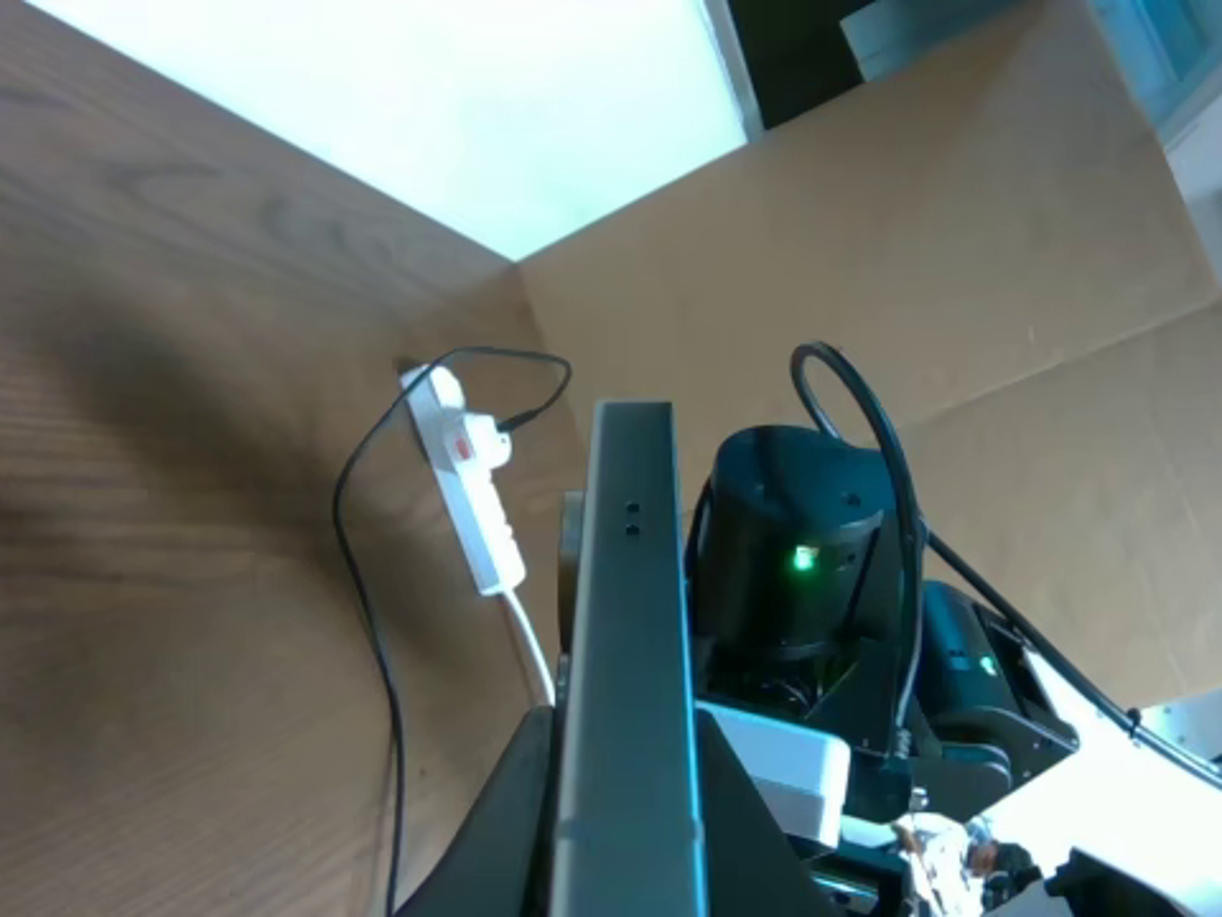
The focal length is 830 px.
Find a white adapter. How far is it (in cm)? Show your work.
Position in the image: (469, 447)
Opposite edges: (437, 367), (520, 581)
Size in the image = √((520 − 437)² + (581 − 367)²) = 230 px
Physical size ≈ 20.2 cm
Distance from the camera = focal length × physical size ÷ size in the image = 830 × 20.2 ÷ 230 = 72.9 cm
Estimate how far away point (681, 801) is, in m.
0.068
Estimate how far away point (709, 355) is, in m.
1.064
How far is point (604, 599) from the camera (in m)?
0.088
